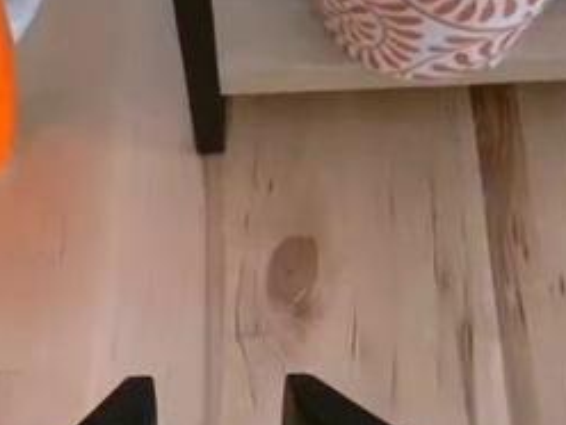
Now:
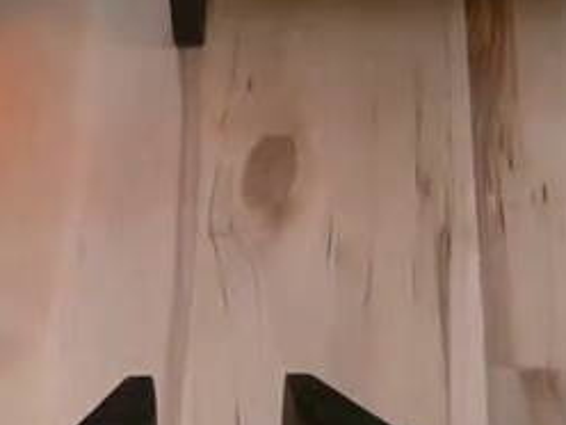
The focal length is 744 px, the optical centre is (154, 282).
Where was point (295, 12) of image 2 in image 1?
[310, 117]
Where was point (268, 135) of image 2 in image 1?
[290, 237]
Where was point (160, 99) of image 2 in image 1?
[185, 204]
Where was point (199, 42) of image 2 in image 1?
[220, 150]
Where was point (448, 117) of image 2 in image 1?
[462, 213]
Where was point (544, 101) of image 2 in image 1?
[555, 194]
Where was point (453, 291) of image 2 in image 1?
[477, 384]
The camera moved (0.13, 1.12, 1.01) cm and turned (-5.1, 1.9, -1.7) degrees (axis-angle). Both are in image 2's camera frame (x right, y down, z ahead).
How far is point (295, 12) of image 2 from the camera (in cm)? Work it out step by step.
In image 1: (310, 117)
Lens distortion: small
Without the rotation = (310, 117) rotated by (5.1, -1.9, 1.7) degrees = (294, 52)
Parallax in y = 52 - 12 = 40 px
Pixels from centre = 52 - 282 = -230 px
Depth = (focal length * move down - pixels from centre * move ahead) / parallax = (744 * 1.12 - (-230) * 1.01) / 40 = (833.28 - (-232.3)) / 40 = 1065.58 / 40 = 26.6 cm
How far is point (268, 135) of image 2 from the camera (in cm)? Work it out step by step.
In image 1: (290, 237)
Lens distortion: small
Without the rotation = (290, 237) rotated by (5.1, -1.9, 1.7) degrees = (268, 174)
Parallax in y = 174 - 135 = 39 px
Pixels from centre = 174 - 282 = -108 px
Depth = (focal length * move down - pixels from centre * move ahead) / parallax = (744 * 1.12 - (-108) * 1.01) / 39 = (833.28 - (-109.08)) / 39 = 942.36 / 39 = 24.2 cm
